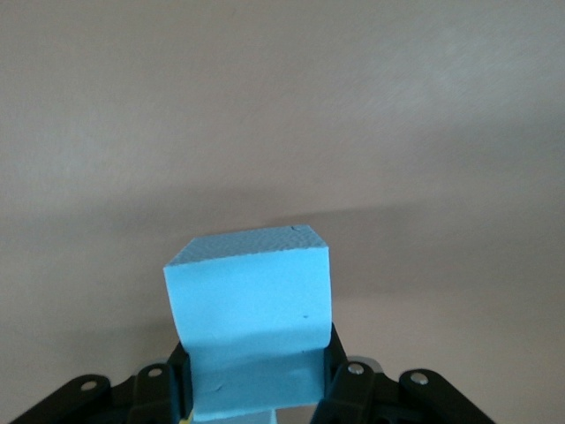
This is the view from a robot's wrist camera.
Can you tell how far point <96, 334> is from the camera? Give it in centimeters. Maybe 25.3 cm.
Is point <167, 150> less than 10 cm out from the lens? Nope
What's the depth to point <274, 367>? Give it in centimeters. The camera is 12.5 cm from point <274, 367>.
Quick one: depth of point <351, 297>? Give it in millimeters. About 239 mm from the camera.
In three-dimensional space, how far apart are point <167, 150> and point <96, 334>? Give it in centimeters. Just about 14.9 cm.
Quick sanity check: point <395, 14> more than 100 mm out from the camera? Yep
